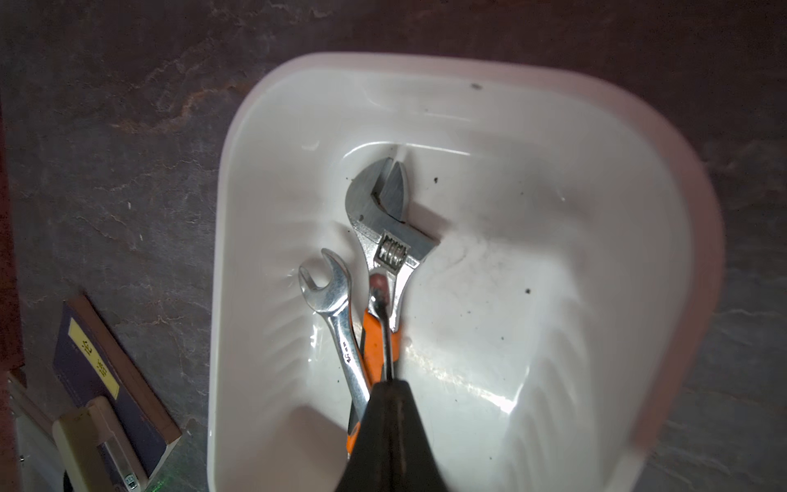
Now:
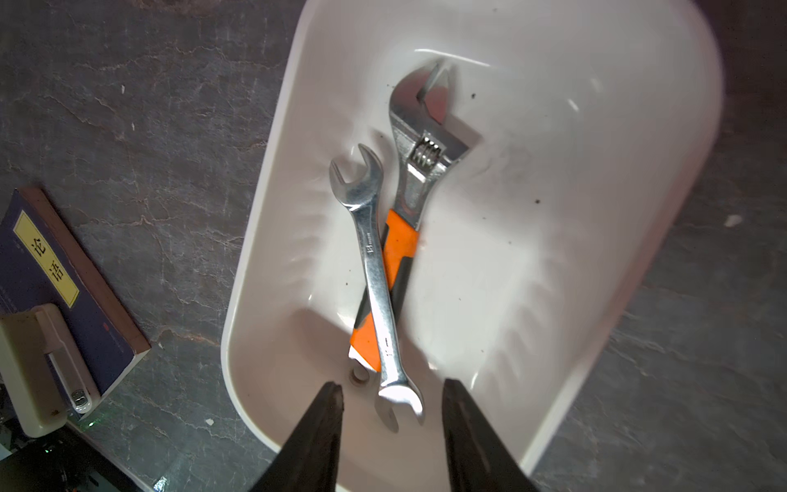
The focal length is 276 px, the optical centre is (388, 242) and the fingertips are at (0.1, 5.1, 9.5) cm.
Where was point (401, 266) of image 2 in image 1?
[383, 372]
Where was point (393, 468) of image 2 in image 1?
out of view
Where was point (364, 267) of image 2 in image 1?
[346, 374]
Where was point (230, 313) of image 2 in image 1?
[210, 439]
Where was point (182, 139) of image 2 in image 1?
[179, 245]
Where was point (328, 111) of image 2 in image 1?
[281, 222]
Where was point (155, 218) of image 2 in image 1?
[168, 317]
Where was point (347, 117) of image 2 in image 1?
[306, 219]
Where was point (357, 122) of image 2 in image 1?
[320, 219]
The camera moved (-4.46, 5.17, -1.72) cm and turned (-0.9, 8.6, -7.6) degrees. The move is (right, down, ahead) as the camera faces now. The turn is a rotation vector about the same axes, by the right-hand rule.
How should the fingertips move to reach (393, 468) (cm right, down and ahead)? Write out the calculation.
In image 1: out of view, so can't triangulate
Estimated depth ≈ 16.1 cm
Right of the camera ≈ 0.3 cm
Down from the camera ≈ 12.3 cm
From the fingertips = (right, down, depth) - fingertips = (0.3, 12.3, 16.1) - (0.1, 5.1, 9.5) = (0.2, 7.2, 6.6) cm
Would the fingertips close on that exact spot? no
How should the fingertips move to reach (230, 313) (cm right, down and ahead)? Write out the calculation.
In image 1: (210, 439)
Lens distortion: small
With the camera's turn undone = (210, 439) rotated by (0.9, -8.6, 7.6) degrees = (118, 426)
Parallax in y = 426 - 313 = 113 px
Pixels from centre = 426 - 242 = 184 px
Depth = (focal length · move down - pixels from centre · move ahead) / parallax = (276 · 5.17 - 184 · (-1.72)) / 113 = (1426.92 - (-316.48)) / 113 = 1743.4 / 113 = 15.4 cm
Right of the camera ≈ -8.8 cm
Down from the camera ≈ 3.7 cm
From the fingertips = (right, down, depth) - fingertips = (-8.8, 3.7, 15.4) - (0.1, 5.1, 9.5) = (-8.9, -1.4, 5.9) cm
Would the fingertips close on that exact spot? no
